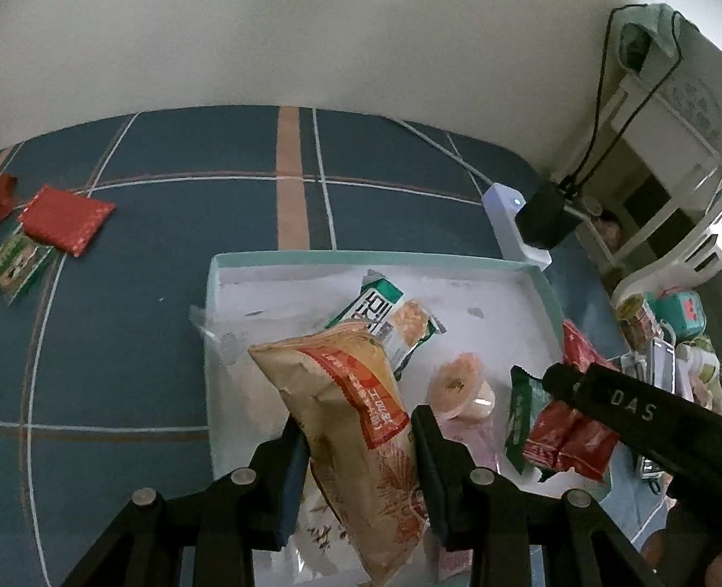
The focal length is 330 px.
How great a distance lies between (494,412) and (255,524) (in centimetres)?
21.5

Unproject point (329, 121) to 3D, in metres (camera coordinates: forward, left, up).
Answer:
(0.385, 0.039, 0.222)

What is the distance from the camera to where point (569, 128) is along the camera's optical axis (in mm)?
474

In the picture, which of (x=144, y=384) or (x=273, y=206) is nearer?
(x=144, y=384)

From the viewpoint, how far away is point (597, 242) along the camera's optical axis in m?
0.46

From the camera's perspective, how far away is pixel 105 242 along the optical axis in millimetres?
212

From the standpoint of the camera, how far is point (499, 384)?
243 millimetres

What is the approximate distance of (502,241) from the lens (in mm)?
341

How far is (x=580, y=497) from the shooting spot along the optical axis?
5.7 centimetres

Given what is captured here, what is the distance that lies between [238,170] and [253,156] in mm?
27

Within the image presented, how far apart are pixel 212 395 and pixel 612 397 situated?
18.3cm

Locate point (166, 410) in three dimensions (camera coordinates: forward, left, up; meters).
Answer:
(0.168, 0.119, -0.068)

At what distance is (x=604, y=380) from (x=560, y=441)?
7.2 cm

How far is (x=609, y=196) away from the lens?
0.63 meters

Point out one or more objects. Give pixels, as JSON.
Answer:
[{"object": "plain white wall", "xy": [306, 32]}]

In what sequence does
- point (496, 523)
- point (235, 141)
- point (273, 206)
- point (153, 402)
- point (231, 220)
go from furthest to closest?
point (235, 141)
point (273, 206)
point (231, 220)
point (153, 402)
point (496, 523)

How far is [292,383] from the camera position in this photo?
0.304 feet

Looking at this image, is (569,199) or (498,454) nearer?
(498,454)
